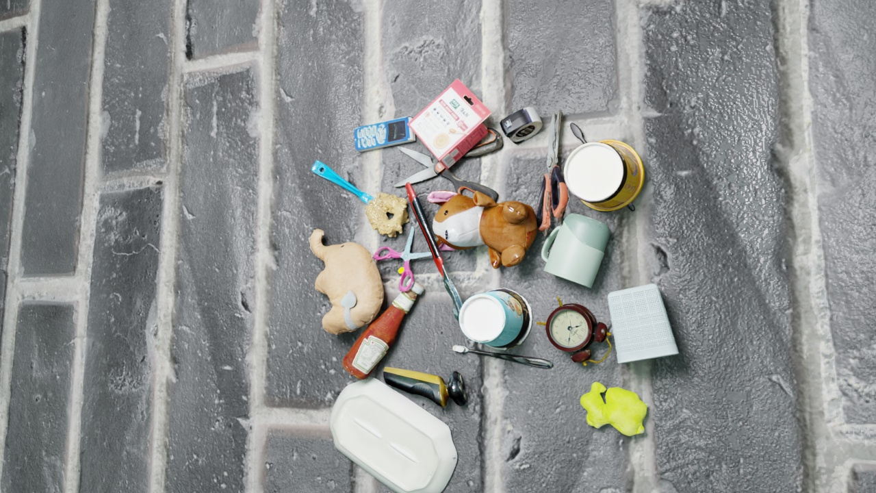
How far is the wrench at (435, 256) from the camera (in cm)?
112.2
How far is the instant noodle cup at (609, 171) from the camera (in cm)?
101.5
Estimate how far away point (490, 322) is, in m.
1.003
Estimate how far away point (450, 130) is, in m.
1.132
